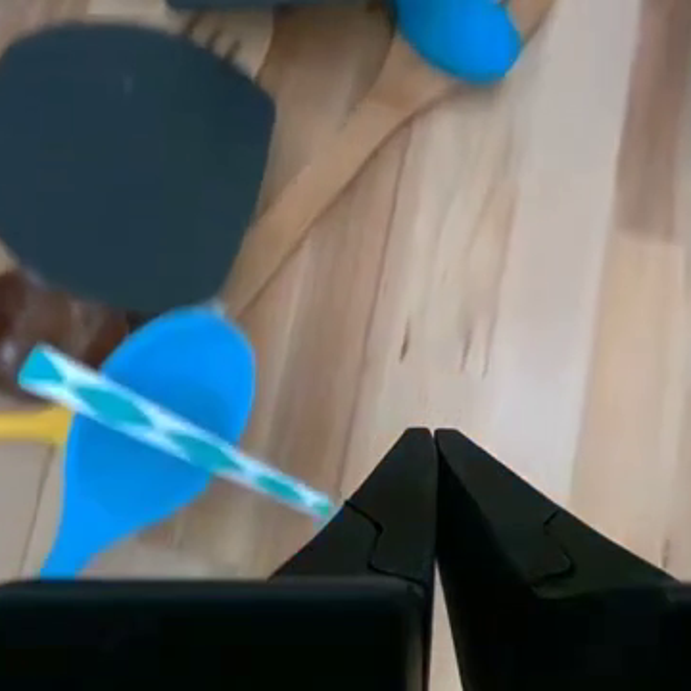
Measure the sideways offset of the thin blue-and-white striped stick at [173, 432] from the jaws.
left 8.2 cm
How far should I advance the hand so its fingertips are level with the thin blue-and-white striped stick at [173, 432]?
9.9 cm
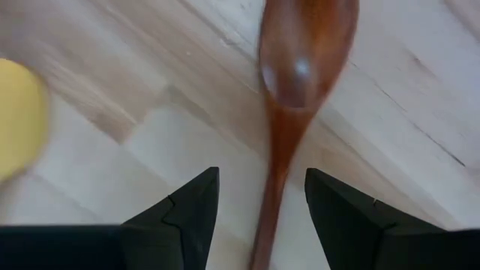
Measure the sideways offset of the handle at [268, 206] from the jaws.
right 0.5 cm
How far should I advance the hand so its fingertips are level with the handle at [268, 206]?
1.5 cm
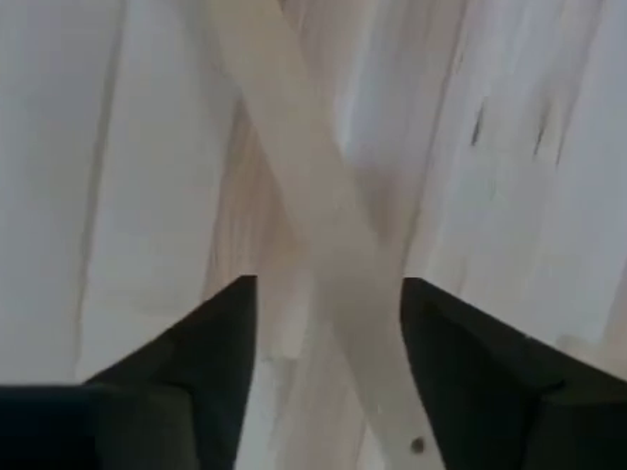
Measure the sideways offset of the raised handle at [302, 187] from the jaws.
left 0.5 cm
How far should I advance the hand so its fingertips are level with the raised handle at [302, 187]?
7.6 cm
